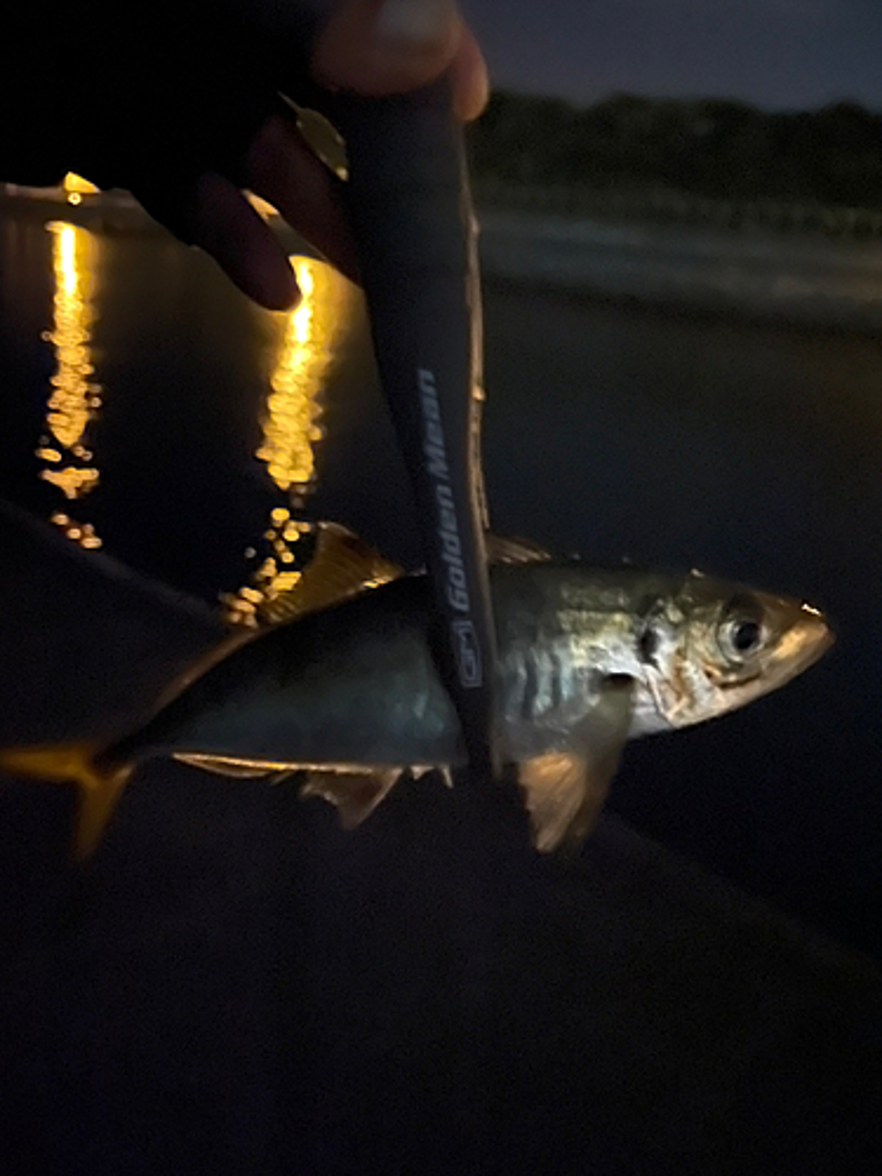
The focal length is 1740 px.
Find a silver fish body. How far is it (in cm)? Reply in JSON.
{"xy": [544, 676], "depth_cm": 41.0}
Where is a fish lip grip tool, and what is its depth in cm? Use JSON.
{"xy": [431, 365], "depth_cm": 38.4}
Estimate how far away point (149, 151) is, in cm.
51.1
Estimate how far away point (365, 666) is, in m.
0.426
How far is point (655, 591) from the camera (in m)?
0.411
